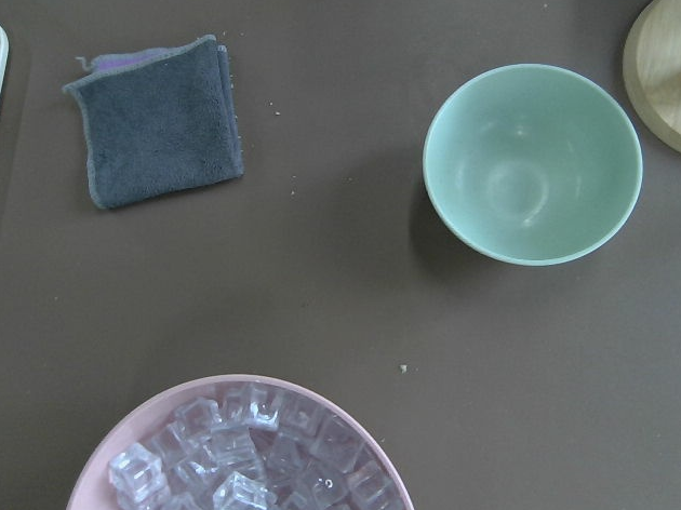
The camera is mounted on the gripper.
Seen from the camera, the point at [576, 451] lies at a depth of 33.7 cm.
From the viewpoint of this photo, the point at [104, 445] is 27.8 cm away.
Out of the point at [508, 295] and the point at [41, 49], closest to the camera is the point at [508, 295].
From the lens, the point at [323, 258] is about 37.9 cm away.
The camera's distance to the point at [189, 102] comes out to 40.1 cm.
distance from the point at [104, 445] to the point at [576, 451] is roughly 29.8 cm
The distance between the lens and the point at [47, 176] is 41.8 cm.
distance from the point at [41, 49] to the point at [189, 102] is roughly 15.7 cm
